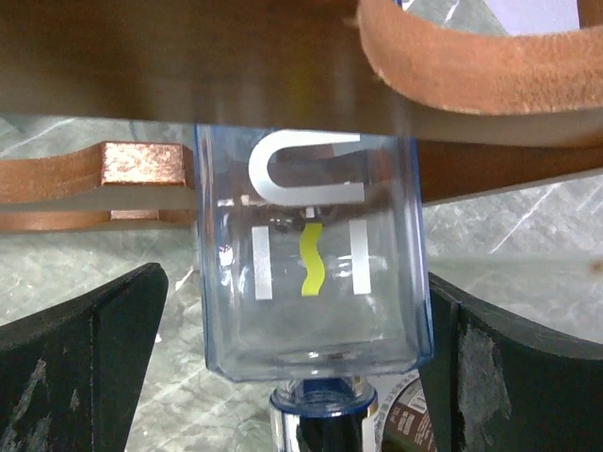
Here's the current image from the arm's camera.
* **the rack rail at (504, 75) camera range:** 7.4 cm
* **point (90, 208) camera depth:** 15.2 cm
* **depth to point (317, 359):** 10.0 cm
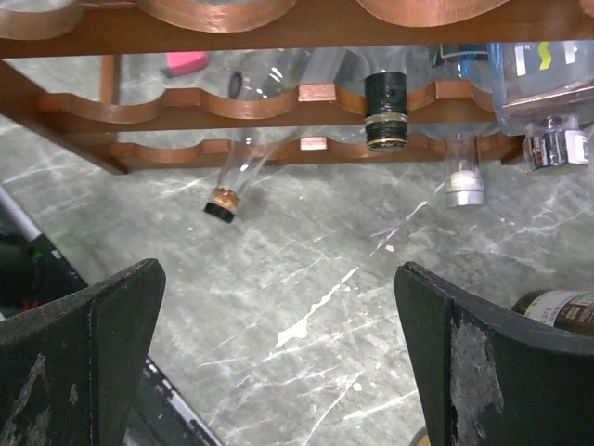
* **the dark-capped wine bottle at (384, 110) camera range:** 27.3 cm
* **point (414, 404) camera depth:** 39.6 cm
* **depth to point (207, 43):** 19.9 cm
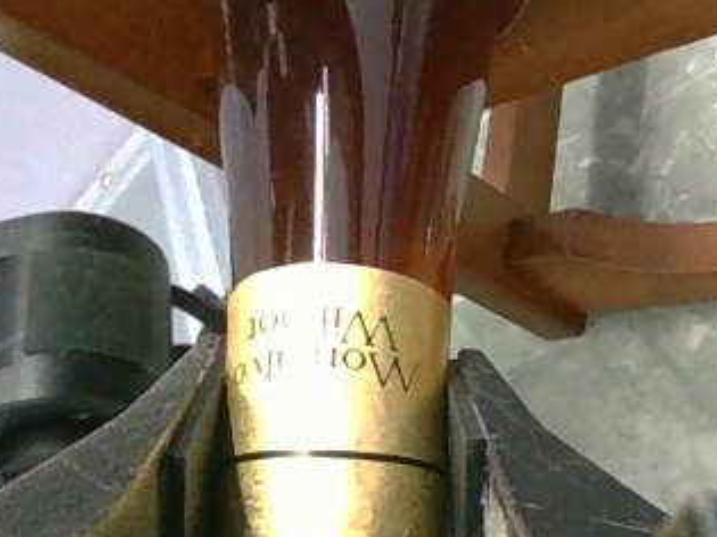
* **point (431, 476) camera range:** 12.2 cm
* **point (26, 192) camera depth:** 61.2 cm
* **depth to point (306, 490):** 11.8 cm
